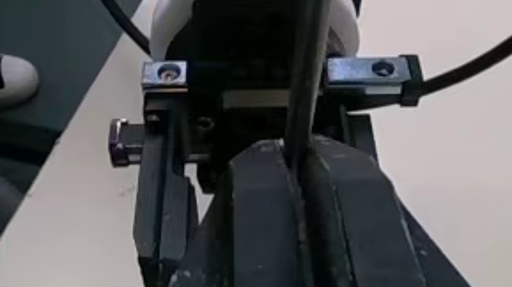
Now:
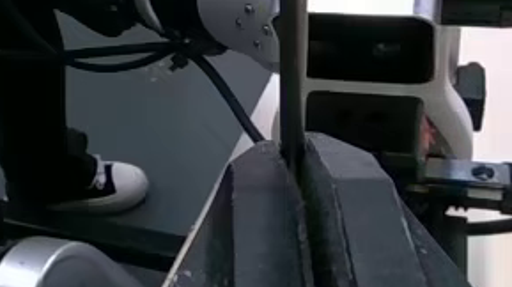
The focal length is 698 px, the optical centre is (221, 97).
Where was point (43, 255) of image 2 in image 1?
out of view
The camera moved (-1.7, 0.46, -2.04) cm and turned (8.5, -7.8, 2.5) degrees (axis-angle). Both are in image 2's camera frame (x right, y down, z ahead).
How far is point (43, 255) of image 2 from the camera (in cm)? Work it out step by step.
In image 1: out of view, so can't triangulate
Depth ≈ 47.5 cm
